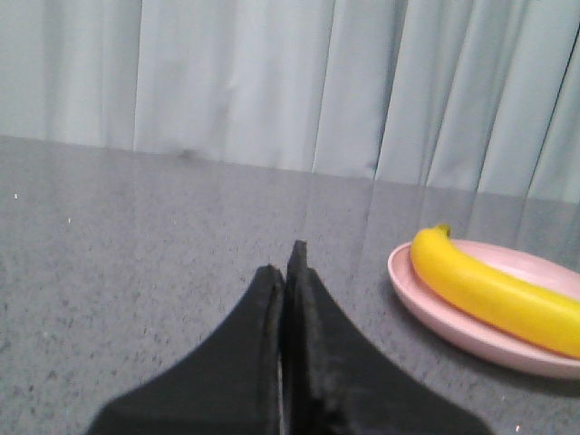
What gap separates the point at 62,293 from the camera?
33.2cm

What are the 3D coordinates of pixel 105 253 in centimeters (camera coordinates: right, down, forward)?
(-16.7, 5.0, 40.2)

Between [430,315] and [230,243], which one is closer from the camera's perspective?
[430,315]

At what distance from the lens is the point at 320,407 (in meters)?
0.064

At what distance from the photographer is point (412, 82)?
2.497 feet

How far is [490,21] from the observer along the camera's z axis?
2.429 ft

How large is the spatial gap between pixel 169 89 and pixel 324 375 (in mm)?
749

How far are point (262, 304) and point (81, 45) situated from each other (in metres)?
0.761

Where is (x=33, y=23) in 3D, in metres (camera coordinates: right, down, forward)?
(-0.408, -0.277, 0.711)

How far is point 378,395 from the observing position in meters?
0.063

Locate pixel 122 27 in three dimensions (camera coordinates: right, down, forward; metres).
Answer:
(-0.270, -0.273, 0.721)

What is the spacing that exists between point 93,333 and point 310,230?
281 mm

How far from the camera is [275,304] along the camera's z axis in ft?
0.346

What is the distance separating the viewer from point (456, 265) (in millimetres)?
369

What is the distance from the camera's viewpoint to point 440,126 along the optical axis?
790mm

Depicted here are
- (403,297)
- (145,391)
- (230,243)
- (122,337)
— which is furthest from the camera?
(230,243)

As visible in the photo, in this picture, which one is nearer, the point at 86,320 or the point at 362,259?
the point at 86,320

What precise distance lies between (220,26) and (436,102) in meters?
0.388

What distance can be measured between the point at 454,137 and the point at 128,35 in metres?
0.581

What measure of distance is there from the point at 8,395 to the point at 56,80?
63.8 cm

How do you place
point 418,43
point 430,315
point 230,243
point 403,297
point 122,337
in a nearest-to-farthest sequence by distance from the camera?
point 122,337
point 430,315
point 403,297
point 230,243
point 418,43

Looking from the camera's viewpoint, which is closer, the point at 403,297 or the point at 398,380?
the point at 398,380

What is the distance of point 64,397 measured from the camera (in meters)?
0.237
